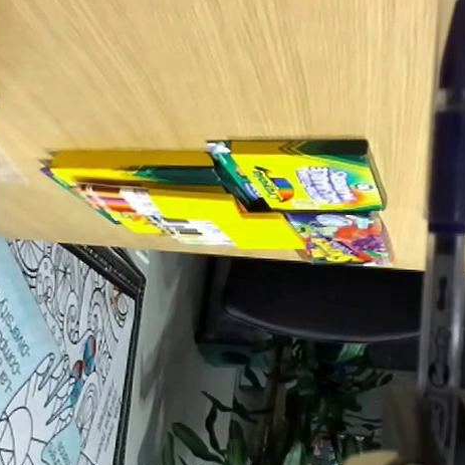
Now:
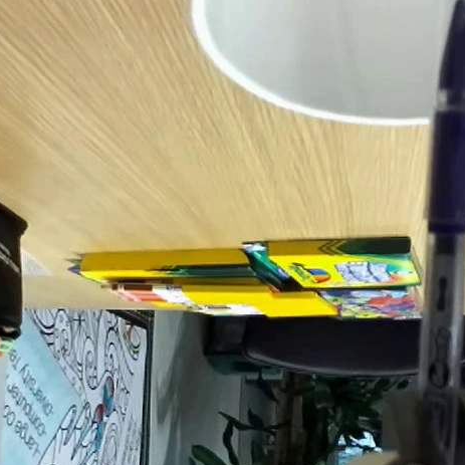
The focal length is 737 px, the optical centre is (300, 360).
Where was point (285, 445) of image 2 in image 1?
[266, 431]
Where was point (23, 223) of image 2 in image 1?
out of view
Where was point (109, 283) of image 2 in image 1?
[79, 184]
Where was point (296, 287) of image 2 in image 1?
[264, 208]
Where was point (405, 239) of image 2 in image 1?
[362, 142]
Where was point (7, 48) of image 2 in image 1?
out of view
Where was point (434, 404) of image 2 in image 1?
on the gripper
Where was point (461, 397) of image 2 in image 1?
on the gripper
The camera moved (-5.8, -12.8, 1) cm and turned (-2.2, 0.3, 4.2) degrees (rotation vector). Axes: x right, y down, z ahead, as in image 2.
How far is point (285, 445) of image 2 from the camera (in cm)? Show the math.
Same point in image 1: (266, 431)
Lens distortion: small
Corrected for the turn = (266, 431) rotated by (2.2, -0.3, -4.2) degrees = (266, 405)
Shift in y = 405 - 445 = -40 px
Pixels from centre = 405 - 360 = 45 px
Depth = (focal length * move down - pixels from centre * move ahead) / shift = (737 * (-12.8) - 45 * 1) / (-40) = (-9433.6 - 45) / (-40) = -9478.6 / (-40) = 237.0 cm
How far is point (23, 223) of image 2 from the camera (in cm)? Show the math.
Same point in image 1: out of view, so can't triangulate
Depth by eye: about 67.8 cm
